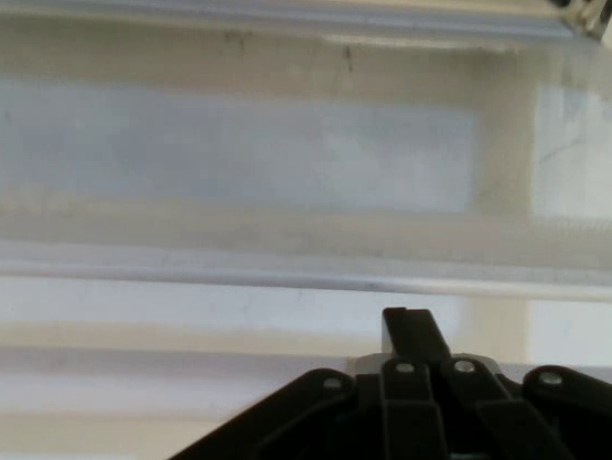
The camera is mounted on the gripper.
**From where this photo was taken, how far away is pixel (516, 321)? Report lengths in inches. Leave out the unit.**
15.0

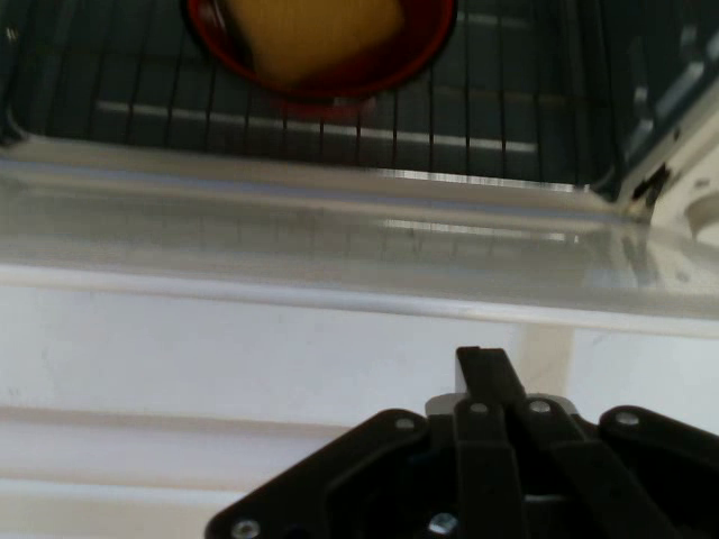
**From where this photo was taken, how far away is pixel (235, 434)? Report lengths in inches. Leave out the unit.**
15.5

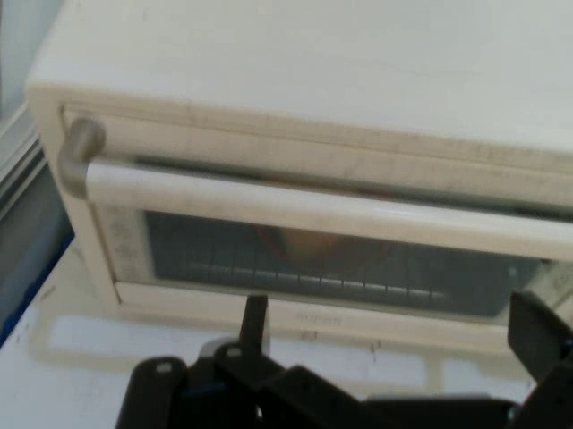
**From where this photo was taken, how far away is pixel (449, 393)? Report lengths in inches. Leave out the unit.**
21.8

